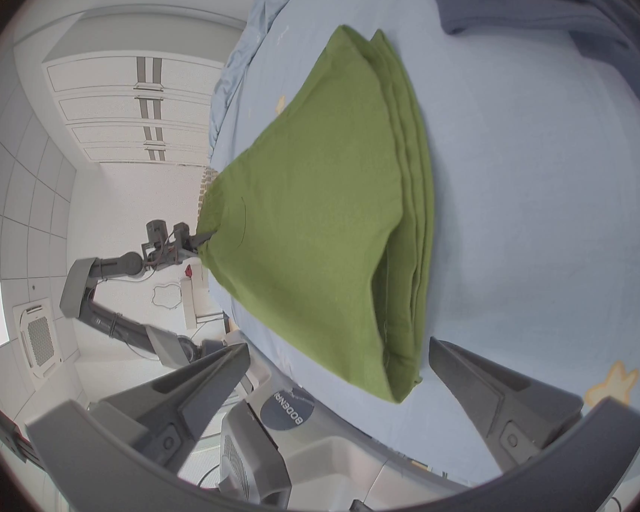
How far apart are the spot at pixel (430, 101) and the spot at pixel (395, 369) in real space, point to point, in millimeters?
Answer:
I'd say 172 mm.
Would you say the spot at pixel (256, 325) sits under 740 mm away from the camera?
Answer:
yes
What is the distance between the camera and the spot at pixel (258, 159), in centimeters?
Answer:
The spot at pixel (258, 159) sits about 26.7 cm away.
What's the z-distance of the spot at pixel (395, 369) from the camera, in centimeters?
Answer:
Looks like 10.9 cm.
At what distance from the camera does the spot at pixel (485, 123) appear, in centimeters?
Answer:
Maybe 6.6 cm.
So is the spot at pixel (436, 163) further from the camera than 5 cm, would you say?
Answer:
yes
